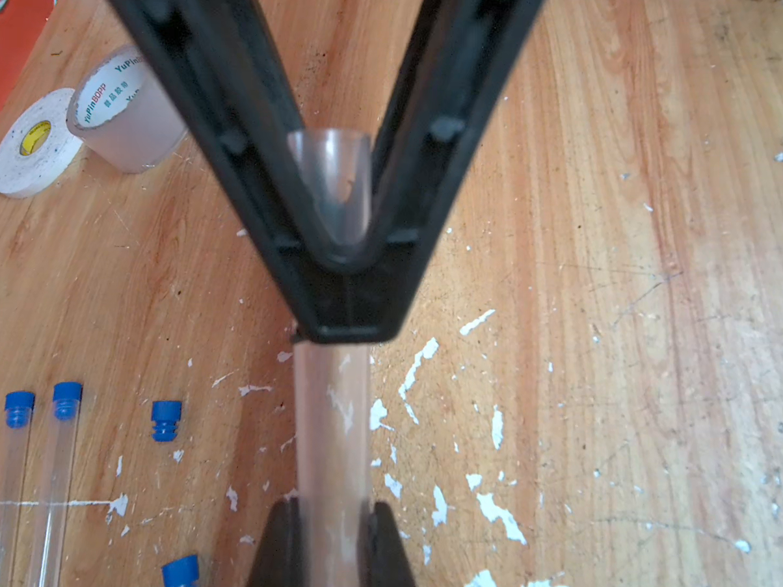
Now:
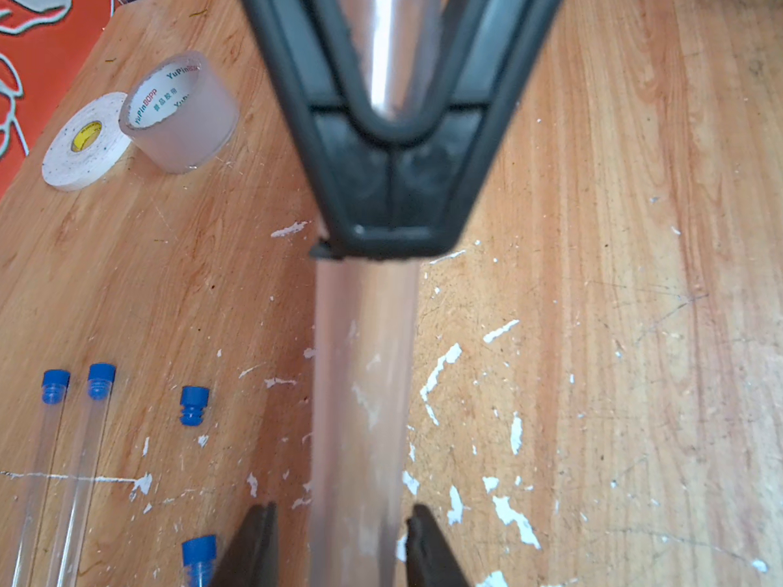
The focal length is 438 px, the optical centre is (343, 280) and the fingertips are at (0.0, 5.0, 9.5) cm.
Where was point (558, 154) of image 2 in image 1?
[527, 133]
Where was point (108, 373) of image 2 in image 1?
[74, 391]
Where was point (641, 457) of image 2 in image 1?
[623, 443]
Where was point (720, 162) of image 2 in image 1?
[689, 134]
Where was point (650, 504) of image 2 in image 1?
[633, 491]
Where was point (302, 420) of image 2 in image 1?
[279, 427]
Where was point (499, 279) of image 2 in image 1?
[473, 268]
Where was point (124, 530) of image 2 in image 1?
[102, 555]
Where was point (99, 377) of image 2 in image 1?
[65, 396]
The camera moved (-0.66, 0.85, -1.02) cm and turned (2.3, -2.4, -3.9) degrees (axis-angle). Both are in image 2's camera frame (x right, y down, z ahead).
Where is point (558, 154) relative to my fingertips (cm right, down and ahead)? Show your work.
Same point in image 1: (527, 133)
Lens distortion: small
Corrected for the turn = (527, 133) rotated by (-2.3, 2.4, 3.9) degrees = (556, 163)
Disparity in y = 163 - 154 = 9 px, too small to triangulate
Depth ≈ 25.2 cm
Right of the camera ≈ 12.4 cm
Down from the camera ≈ -6.8 cm
Offset = (right, down, depth) - fingertips = (12.4, -6.8, 25.2) - (0.0, 5.0, 9.5) = (12.4, -11.8, 15.7) cm
Would the fingertips close on that exact spot? no
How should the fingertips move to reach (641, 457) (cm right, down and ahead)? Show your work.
Same point in image 1: (623, 443)
Lens distortion: small
Corrected for the turn = (623, 443) rotated by (-2.3, 2.4, 3.9) degrees = (642, 489)
Disparity in y = 489 - 457 = 32 px
Pixels from centre = 489 - 280 = 209 px
Depth = (focal length · move down - pixels from centre · move ahead) / disparity = (438 · 0.85 - 209 · (-1.02)) / 32 = (372.3 - (-213.18)) / 32 = 585.48 / 32 = 18.3 cm
Right of the camera ≈ 12.5 cm
Down from the camera ≈ 7.0 cm
Offset = (right, down, depth) - fingertips = (12.5, 7.0, 18.3) - (0.0, 5.0, 9.5) = (12.5, 2.0, 8.8) cm
Would the fingertips close on that exact spot? no
